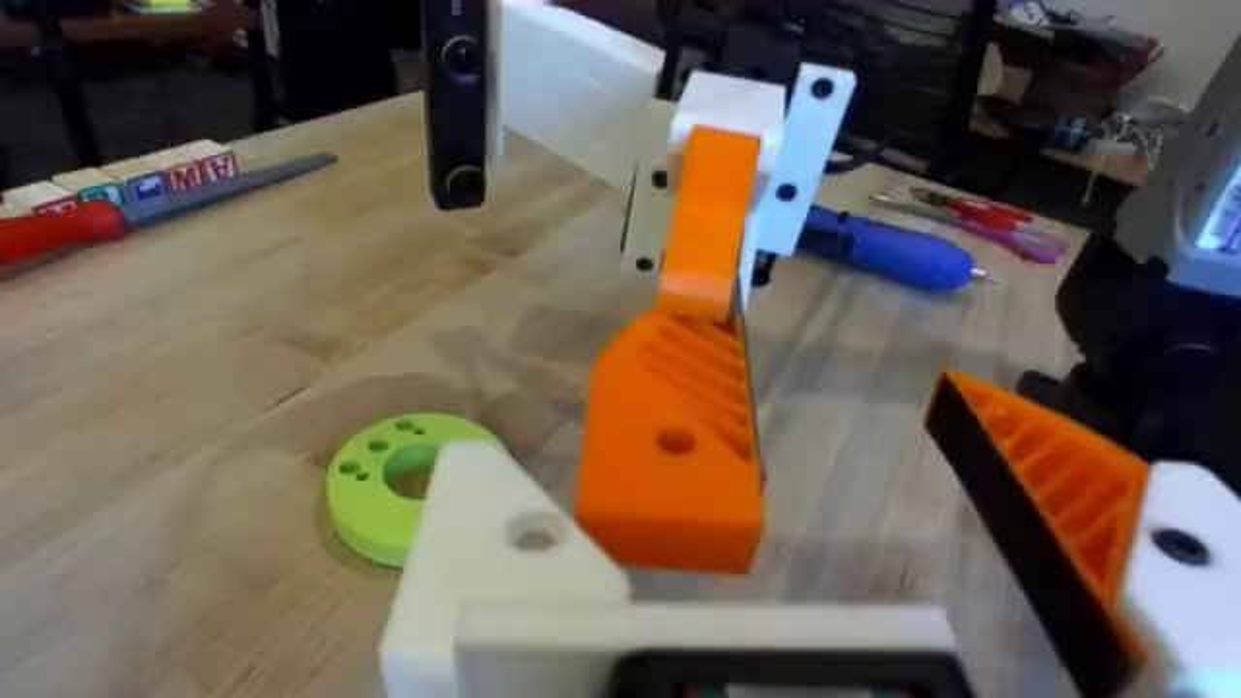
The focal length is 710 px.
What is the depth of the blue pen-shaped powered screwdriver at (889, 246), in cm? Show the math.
Actual size ≈ 4.6 cm
Opposite edges: (880, 275), (896, 226)
Size in pixels = √((896 - 880)² + (275 - 226)²) = 52 px
Distance from the camera = focal length × actual size / size in pixels = 710 × 4.6 / 52 = 62.8 cm
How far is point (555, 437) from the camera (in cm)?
40.7
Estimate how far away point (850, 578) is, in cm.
35.9
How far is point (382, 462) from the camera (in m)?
0.347
